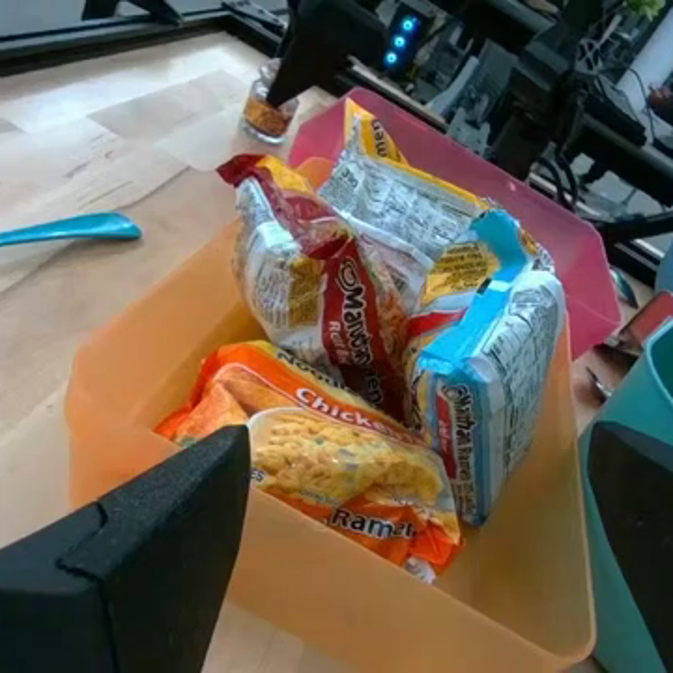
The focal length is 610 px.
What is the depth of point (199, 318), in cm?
25.8
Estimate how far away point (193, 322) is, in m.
0.253
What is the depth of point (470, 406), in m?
0.217
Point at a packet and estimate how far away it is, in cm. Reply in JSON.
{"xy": [346, 466], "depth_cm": 21.7}
